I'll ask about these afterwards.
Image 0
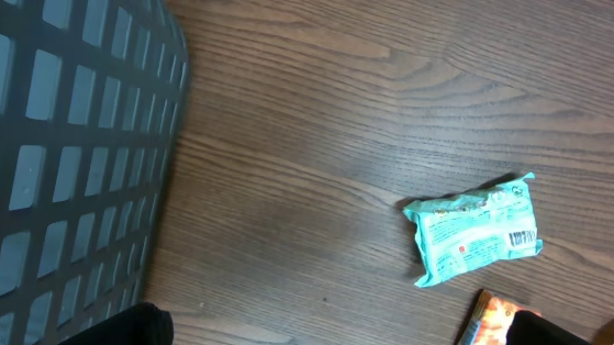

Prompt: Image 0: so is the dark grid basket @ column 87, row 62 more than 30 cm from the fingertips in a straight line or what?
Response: nope

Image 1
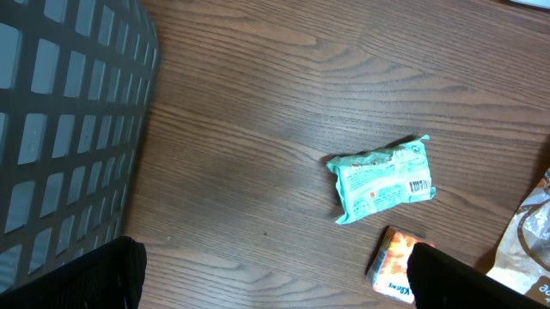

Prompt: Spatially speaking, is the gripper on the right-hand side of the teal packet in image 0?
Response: nope

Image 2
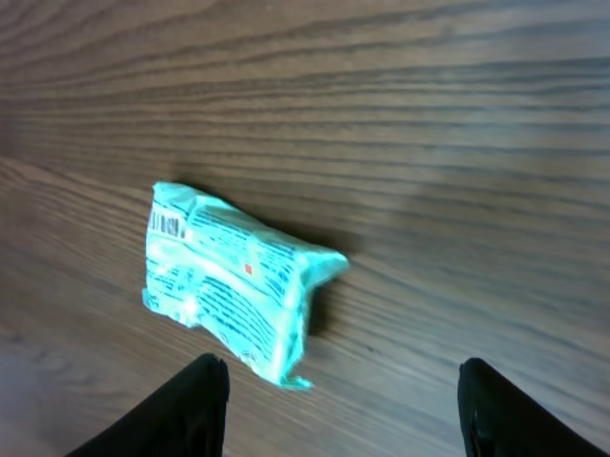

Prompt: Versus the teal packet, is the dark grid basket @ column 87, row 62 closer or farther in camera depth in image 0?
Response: closer

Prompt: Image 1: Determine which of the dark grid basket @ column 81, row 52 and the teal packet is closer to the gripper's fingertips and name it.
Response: dark grid basket

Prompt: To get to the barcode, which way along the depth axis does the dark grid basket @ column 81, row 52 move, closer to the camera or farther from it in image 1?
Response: farther

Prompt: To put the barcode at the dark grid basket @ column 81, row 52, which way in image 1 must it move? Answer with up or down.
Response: up

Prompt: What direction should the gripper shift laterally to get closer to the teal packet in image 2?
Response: left

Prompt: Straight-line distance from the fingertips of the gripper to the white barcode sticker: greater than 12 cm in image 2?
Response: yep

